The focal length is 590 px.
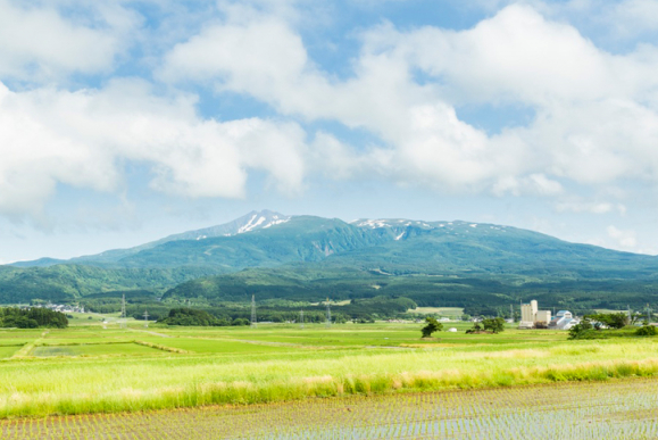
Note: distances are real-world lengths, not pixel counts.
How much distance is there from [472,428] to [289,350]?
47.7 meters

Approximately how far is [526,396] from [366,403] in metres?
6.38

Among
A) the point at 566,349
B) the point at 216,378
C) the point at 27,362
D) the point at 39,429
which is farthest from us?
the point at 27,362

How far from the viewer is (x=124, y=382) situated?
27.0m

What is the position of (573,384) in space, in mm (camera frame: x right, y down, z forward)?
(10755, 7266, 26186)

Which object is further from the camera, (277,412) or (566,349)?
(566,349)

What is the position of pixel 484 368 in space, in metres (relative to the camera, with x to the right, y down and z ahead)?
(7.65, 7.33, 29.24)

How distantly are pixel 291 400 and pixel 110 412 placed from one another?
679cm

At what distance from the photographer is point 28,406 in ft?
70.4

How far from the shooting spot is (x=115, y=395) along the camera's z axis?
22.8 meters

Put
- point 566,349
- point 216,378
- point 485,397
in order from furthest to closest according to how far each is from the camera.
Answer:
1. point 566,349
2. point 216,378
3. point 485,397

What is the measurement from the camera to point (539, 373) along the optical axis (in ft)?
92.2

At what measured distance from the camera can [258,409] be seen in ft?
71.4

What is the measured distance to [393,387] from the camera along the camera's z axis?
25.7m

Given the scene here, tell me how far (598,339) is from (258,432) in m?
64.0

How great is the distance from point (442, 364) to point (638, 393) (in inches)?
443

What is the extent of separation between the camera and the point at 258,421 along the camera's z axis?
64.1 feet

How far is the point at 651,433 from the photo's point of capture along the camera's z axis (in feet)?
53.0

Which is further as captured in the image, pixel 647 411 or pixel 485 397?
pixel 485 397

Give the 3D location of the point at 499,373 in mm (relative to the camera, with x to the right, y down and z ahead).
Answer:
(7929, 7149, 27673)

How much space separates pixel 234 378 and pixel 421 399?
916cm

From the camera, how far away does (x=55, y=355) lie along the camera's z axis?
6527 centimetres

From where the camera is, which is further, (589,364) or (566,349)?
(566,349)
